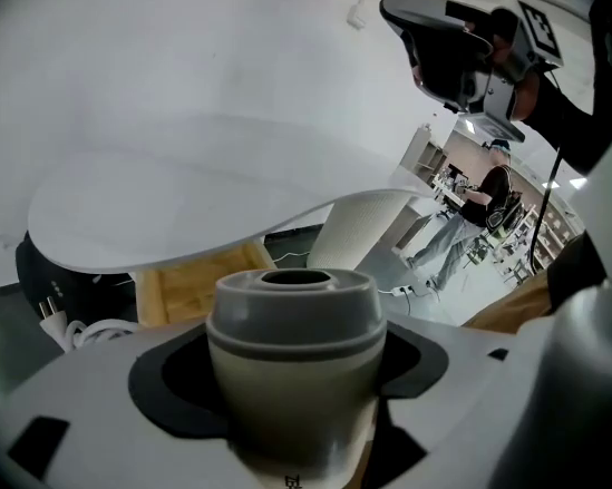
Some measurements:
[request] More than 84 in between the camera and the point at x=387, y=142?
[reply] No
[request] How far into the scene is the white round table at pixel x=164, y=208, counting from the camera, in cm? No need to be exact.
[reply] About 17 cm.
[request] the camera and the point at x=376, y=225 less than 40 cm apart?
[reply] No
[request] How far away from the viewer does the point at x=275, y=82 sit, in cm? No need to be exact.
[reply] That's 47 cm.
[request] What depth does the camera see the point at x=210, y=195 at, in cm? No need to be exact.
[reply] I'd say 20 cm.
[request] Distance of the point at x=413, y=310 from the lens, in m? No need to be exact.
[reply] The camera is 1.06 m from the point at x=413, y=310.
